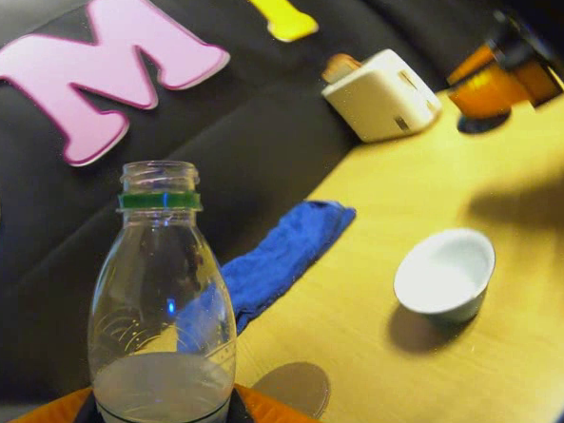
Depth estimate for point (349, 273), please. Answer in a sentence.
It's 37.1 centimetres away.
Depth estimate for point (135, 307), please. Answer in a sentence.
It's 8.3 centimetres away.
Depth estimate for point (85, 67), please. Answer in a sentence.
It's 36.2 centimetres away.
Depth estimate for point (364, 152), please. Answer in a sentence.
It's 64.1 centimetres away.
